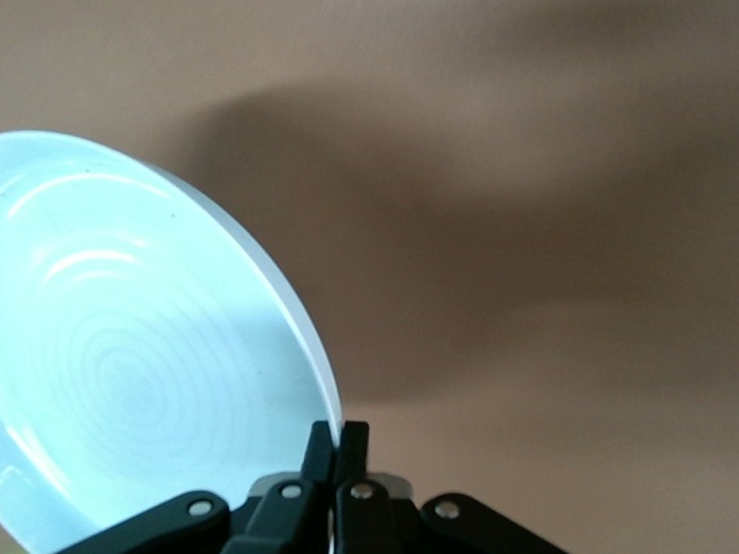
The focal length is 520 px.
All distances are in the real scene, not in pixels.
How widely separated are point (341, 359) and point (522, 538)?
21.4 centimetres

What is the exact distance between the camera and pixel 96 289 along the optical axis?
183 millimetres

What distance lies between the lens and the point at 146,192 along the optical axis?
0.16 m

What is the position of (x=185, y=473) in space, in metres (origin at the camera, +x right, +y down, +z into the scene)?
(-0.071, 0.075, 0.201)

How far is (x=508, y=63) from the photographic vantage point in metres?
0.20

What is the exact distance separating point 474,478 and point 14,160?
28.8cm

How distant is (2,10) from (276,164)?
0.545 feet

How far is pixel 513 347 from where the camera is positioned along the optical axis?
26.6cm

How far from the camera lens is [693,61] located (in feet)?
0.59

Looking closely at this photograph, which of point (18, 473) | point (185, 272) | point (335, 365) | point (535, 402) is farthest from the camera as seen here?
point (335, 365)

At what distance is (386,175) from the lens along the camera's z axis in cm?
24.1

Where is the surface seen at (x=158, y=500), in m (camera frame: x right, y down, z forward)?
(-0.084, 0.089, 0.208)

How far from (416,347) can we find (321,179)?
0.343 feet

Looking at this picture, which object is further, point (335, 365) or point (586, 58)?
point (335, 365)

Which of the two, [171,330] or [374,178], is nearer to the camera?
[171,330]

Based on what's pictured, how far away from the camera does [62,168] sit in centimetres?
16.5

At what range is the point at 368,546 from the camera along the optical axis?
3.71 inches

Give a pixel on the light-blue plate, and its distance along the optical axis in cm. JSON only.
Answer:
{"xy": [120, 359], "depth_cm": 19.1}
